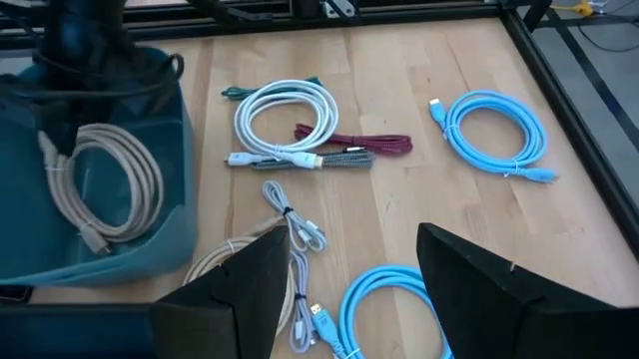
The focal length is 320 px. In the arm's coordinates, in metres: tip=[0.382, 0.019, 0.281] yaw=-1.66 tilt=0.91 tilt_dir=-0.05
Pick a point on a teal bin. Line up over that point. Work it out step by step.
Teal bin: pixel (47, 258)
Where the gripper would land: (342, 333)
Gap right in the picture ≈ -0.322 m
Gap up in the picture ≈ 0.070 m
Picture right, in the arm's axes = (cos(yaw), sin(yaw)) = (cos(-1.66), sin(-1.66)) = (-0.089, -0.996)
Picture up, in the arm's axes = (-sin(yaw), cos(yaw)) = (0.996, -0.089)
Move = gap right × picture right + gap up × picture up = -0.322 × (-0.089, -0.996) + 0.070 × (0.996, -0.089) = (0.098, 0.314) m
New position = tip + move = (0.382, 0.019) + (0.098, 0.314) = (0.480, 0.333) m
Length of the move = √(0.098² + 0.314²) = 0.329 m
Lined up to begin with (within 0.02 m)? 0.329 ≥ 0.02, so no
